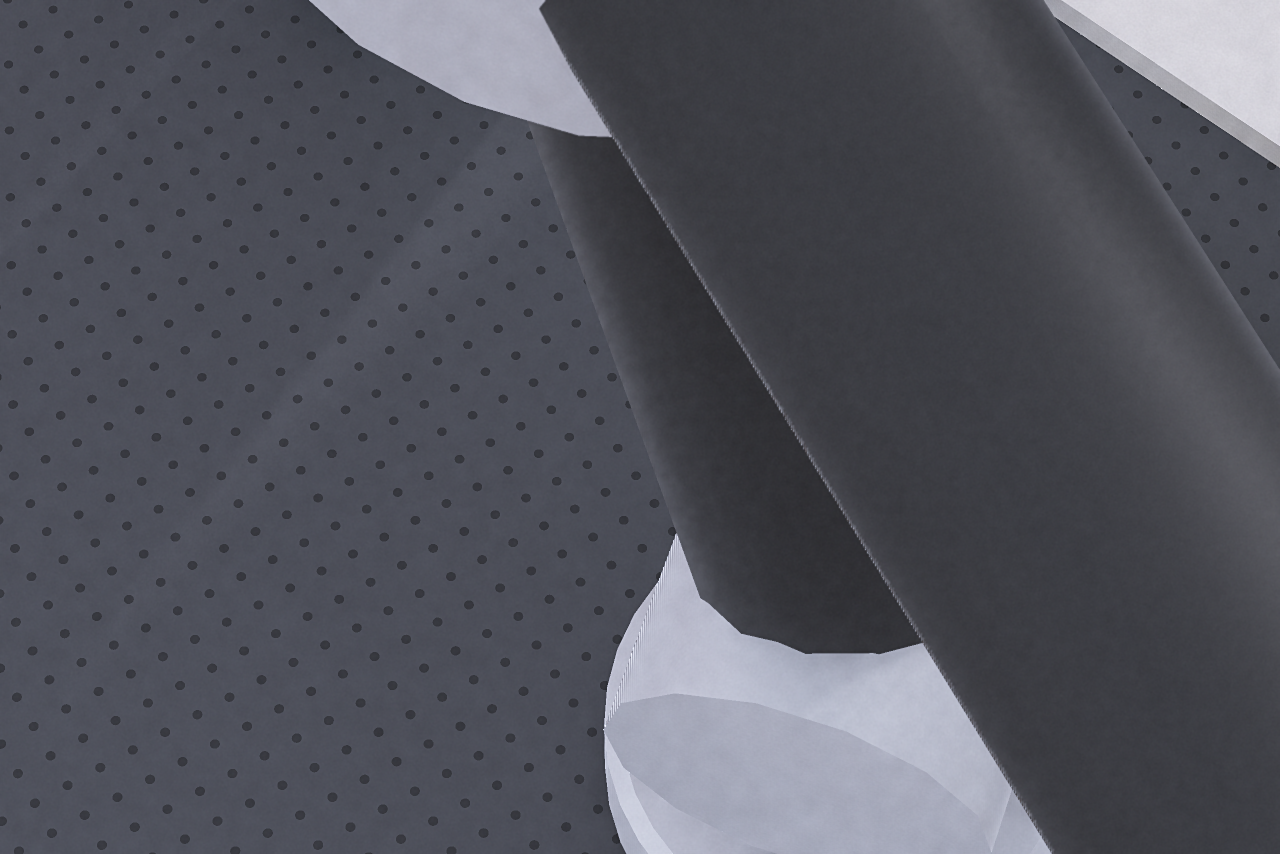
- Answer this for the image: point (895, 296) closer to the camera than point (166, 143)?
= yes
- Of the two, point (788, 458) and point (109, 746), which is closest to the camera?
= point (788, 458)
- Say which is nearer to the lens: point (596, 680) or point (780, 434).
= point (780, 434)
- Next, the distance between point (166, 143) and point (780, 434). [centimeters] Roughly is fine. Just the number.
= 36
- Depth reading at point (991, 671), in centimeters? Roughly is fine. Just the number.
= 63
